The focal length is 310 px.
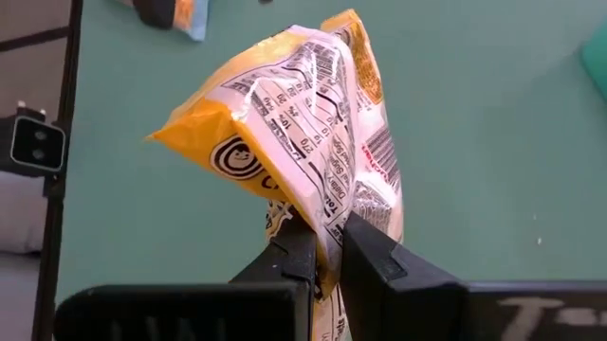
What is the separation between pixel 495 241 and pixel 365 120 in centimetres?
16.5

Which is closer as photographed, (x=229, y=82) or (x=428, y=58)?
(x=229, y=82)

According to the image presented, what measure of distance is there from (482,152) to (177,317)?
25.5cm

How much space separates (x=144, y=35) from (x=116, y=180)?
15.6 centimetres

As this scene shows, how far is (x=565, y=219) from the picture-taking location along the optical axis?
21.6 cm

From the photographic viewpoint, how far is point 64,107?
318 mm

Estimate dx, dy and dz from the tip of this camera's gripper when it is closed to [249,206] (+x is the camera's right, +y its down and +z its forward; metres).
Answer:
(-0.054, 0.010, 0.151)

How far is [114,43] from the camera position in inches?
12.90

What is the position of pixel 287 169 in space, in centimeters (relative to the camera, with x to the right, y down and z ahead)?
(-0.4, -0.1, 8.0)

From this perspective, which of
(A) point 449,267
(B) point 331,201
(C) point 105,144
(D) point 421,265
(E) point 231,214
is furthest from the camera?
(C) point 105,144

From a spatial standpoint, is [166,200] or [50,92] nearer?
[166,200]

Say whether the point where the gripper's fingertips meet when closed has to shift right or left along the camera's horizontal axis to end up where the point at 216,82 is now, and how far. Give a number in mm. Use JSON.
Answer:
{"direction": "left", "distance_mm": 34}

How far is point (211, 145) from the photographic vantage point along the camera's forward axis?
79 millimetres

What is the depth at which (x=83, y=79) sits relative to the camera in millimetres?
322

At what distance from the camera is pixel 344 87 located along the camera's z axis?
104 millimetres

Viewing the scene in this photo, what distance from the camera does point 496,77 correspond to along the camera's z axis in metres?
0.250

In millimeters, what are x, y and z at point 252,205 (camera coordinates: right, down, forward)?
(-41, 28, 259)

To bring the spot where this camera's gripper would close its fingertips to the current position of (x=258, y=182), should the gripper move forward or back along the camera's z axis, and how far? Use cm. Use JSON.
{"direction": "back", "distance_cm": 2.3}

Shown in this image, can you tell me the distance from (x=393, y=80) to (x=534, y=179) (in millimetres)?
131

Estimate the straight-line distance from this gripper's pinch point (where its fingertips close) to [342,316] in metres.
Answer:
0.030

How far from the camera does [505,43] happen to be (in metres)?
0.257

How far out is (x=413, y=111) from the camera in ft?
0.839

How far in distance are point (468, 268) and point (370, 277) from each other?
7.50 inches

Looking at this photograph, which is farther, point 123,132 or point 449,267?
point 123,132

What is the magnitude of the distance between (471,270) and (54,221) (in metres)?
0.359

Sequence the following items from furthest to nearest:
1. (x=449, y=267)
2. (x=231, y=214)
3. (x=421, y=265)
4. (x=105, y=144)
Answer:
(x=105, y=144) → (x=231, y=214) → (x=449, y=267) → (x=421, y=265)

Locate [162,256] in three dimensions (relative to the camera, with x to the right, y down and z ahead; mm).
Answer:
(-118, 72, 262)
